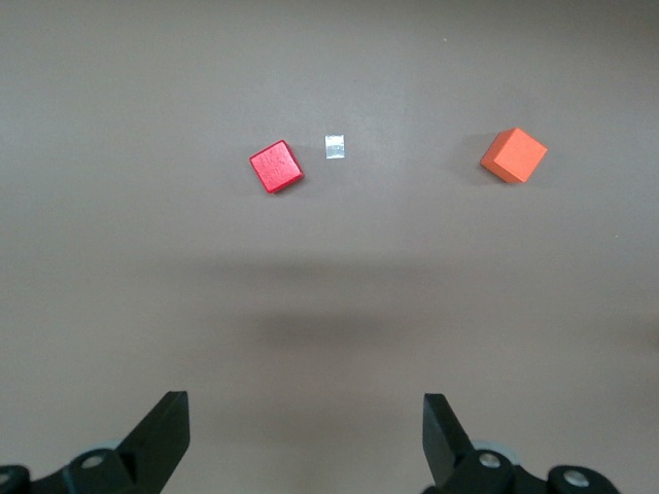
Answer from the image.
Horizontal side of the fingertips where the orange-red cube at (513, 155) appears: right
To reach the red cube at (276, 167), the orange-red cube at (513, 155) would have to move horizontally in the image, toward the left.
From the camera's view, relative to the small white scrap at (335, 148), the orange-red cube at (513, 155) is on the right.
